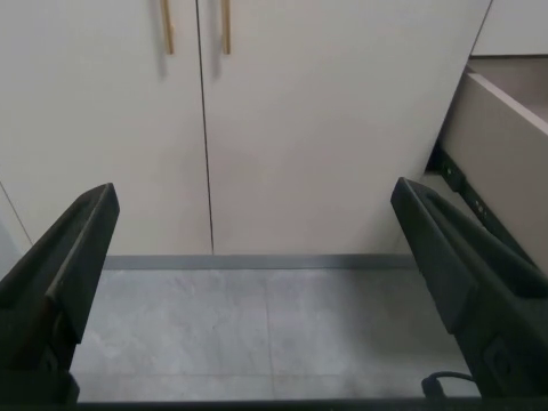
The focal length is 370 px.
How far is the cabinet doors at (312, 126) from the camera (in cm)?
64.9
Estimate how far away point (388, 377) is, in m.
0.770
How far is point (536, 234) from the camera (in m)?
0.474
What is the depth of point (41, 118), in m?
0.620
